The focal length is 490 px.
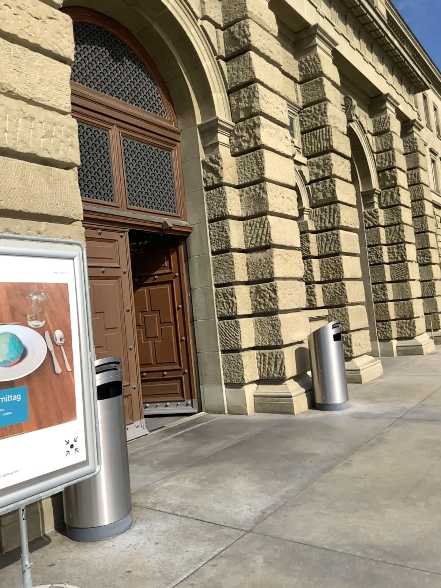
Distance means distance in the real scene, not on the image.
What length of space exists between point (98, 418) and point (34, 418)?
43cm

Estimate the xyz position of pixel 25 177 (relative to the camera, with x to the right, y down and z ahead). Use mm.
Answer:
(-1615, -921, 4055)

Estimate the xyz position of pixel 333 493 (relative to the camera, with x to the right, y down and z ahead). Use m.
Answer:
(0.89, 1.62, 3.83)

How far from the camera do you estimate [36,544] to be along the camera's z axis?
3.34m

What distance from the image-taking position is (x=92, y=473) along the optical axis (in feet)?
9.60

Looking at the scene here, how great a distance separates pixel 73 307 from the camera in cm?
288

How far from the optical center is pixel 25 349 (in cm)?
260

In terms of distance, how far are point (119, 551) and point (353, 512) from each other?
5.41ft

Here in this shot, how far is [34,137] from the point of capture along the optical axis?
4.16m

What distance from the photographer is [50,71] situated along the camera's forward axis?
174 inches

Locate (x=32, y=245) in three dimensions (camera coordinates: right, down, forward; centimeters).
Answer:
(-106, -24, 276)

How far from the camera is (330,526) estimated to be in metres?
3.35

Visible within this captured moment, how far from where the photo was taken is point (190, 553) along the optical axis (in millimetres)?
3074

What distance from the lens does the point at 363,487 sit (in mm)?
3861
